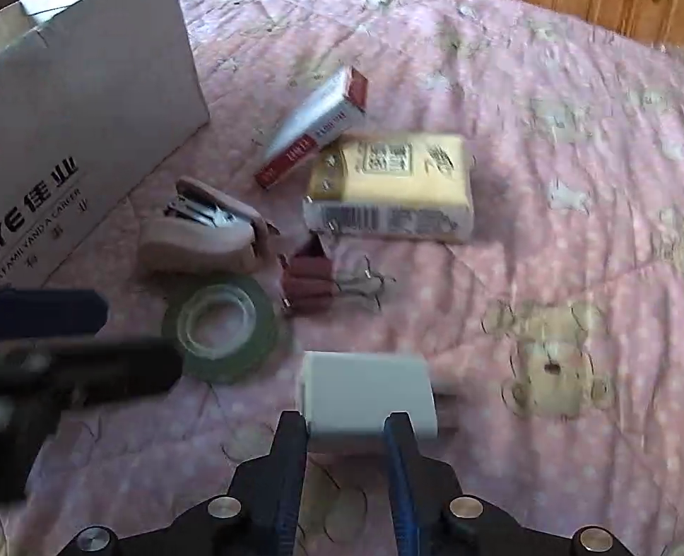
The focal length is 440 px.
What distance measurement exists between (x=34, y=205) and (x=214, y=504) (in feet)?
0.60

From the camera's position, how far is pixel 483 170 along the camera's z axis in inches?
8.90

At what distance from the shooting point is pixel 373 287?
18.3cm

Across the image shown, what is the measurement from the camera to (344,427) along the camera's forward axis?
4.55 inches

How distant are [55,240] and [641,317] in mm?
295

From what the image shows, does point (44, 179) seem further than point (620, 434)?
Yes

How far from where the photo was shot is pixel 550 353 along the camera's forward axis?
6.27 inches

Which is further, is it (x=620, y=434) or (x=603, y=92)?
(x=603, y=92)

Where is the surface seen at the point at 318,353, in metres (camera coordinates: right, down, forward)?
(-0.007, 0.024, 0.135)

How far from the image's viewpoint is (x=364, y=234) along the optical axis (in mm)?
199

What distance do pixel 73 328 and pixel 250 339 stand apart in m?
0.07

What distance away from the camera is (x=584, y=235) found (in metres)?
0.20

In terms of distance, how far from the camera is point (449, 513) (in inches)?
2.78

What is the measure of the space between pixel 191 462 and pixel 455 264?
137 mm

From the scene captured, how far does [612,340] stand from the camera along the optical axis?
0.16 metres

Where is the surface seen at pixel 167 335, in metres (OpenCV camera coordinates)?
(-0.073, 0.024, 0.172)

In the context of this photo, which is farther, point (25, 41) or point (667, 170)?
point (667, 170)
